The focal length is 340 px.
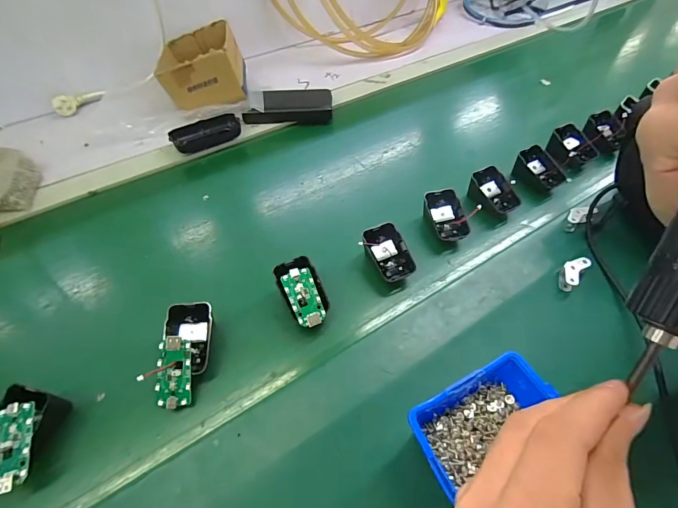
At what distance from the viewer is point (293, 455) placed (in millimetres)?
292

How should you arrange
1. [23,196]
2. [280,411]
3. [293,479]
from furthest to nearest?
[23,196] → [280,411] → [293,479]

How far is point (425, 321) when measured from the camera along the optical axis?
0.373 m

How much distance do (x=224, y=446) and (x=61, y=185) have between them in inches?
17.99

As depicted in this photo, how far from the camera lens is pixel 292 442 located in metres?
0.298

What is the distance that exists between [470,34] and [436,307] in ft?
2.550

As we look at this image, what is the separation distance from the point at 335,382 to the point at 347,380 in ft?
0.040

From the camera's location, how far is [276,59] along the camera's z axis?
30.38 inches

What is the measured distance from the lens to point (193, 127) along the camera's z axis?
56.4 centimetres

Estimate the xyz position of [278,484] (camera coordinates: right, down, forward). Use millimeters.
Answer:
(-50, 189, 280)

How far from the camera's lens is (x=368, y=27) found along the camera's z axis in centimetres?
91.9

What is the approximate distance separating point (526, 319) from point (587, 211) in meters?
0.189

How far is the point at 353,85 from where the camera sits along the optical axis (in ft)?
2.265

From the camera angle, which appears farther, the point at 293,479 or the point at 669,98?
the point at 293,479

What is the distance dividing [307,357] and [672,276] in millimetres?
287

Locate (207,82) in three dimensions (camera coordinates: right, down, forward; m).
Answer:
(-0.221, -0.289, 0.578)

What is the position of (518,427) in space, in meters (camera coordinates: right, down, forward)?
(0.082, 0.080, 0.158)

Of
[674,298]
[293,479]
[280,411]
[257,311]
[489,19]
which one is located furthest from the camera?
[489,19]

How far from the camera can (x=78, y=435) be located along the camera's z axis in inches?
12.18

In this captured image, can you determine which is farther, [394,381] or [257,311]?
[257,311]

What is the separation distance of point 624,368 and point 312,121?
546mm

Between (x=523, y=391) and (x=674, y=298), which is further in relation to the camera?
(x=523, y=391)

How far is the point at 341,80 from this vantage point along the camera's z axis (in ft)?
2.354
